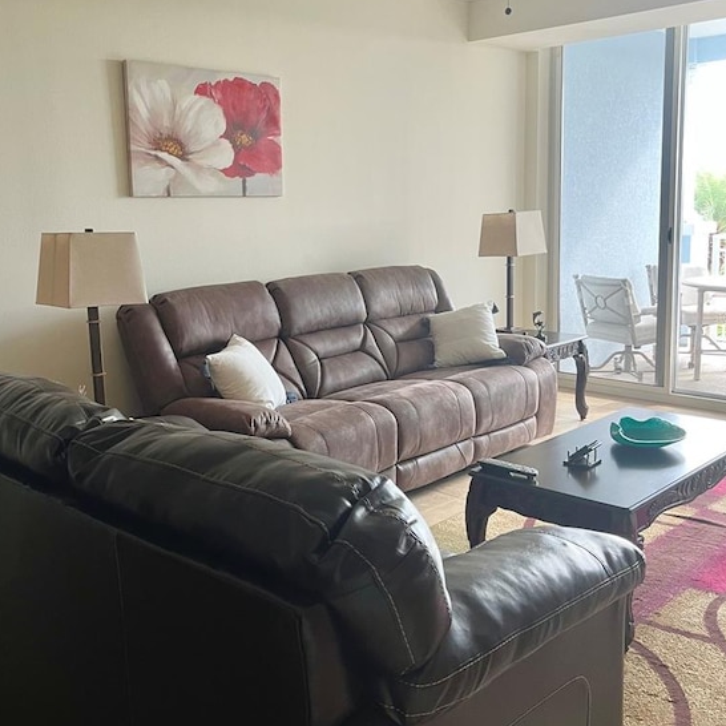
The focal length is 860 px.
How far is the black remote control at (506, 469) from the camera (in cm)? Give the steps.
Opposite edges: (477, 464), (537, 475)
Actual size across the view ≈ 19.9 cm
Apparent size = sqrt((537 - 477)^2 + (475 - 464)^2) = 61 px
Distance = focal length * actual size / apparent size = 860 * 19.9 / 61 = 280.6 cm
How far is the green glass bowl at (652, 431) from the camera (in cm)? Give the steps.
Opposite edges: (609, 431), (685, 433)
Actual size across the view ≈ 27.9 cm
Apparent size = sqrt((685 - 609)^2 + (433 - 431)^2) = 76 px
Distance = focal length * actual size / apparent size = 860 * 27.9 / 76 = 315.7 cm
